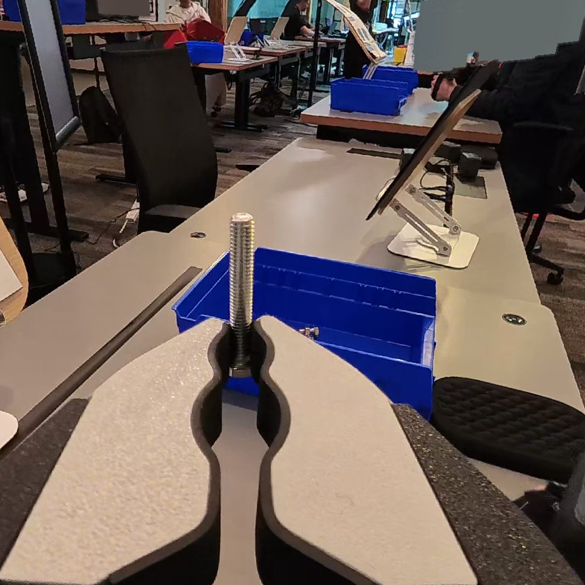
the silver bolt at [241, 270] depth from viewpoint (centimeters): 12.2
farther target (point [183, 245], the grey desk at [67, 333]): point [183, 245]
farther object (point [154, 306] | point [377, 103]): point [377, 103]
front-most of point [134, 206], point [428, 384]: point [428, 384]
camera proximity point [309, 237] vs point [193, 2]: point [309, 237]
